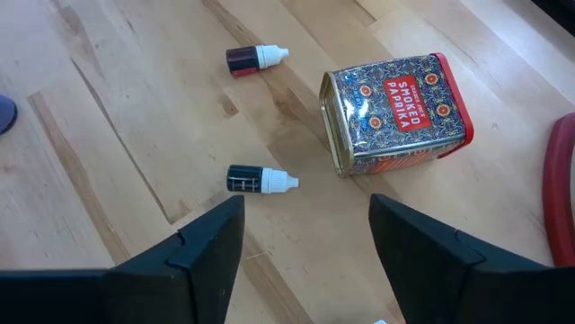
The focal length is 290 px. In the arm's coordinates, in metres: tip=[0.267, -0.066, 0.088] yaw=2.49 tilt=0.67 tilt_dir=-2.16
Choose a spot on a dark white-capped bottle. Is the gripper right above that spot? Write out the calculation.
Dark white-capped bottle: pixel (259, 180)
Going straight down, the gripper lands at: (307, 232)
Error right in the image ≈ -0.031 m
Error up in the image ≈ 0.033 m
Image right, in the arm's axes = (cos(yaw), sin(yaw)) = (cos(2.49), sin(2.49)) = (-0.795, 0.606)
Image up, in the arm's axes = (-sin(yaw), cos(yaw)) = (-0.606, -0.795)
Move = error right × image right + error up × image up = -0.031 × (-0.795, 0.606) + 0.033 × (-0.606, -0.795) = (0.005, -0.045) m
Goal = tip + move = (0.267, -0.066) + (0.005, -0.045) = (0.272, -0.111) m
Distance to move = √(0.005² + (-0.045)²) = 0.045 m
Lined up (within 0.02 m)? 0.045 ≥ 0.02, so no
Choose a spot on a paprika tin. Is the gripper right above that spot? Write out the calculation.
Paprika tin: pixel (394, 113)
Going straight down, the gripper lands at: (307, 232)
Error right in the image ≈ 0.056 m
Error up in the image ≈ 0.069 m
Image right, in the arm's axes = (cos(yaw), sin(yaw)) = (cos(2.49), sin(2.49)) = (-0.795, 0.606)
Image up, in the arm's axes = (-sin(yaw), cos(yaw)) = (-0.606, -0.795)
Move = error right × image right + error up × image up = 0.056 × (-0.795, 0.606) + 0.069 × (-0.606, -0.795) = (-0.086, -0.021) m
Goal = tip + move = (0.267, -0.066) + (-0.086, -0.021) = (0.181, -0.087) m
Distance to move = √((-0.086)² + (-0.021)²) = 0.089 m
Lined up (within 0.02 m)? 0.089 ≥ 0.02, so no
